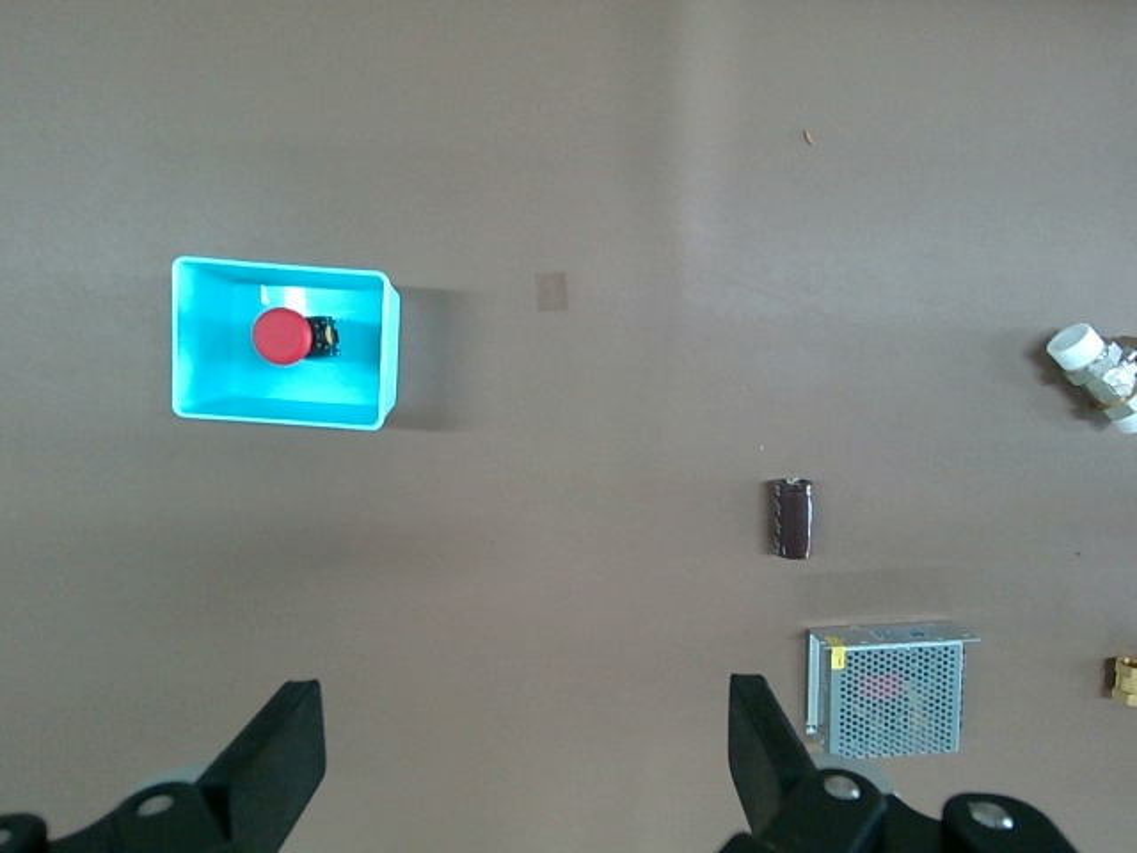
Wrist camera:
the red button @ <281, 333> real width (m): 0.038
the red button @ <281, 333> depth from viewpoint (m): 0.452
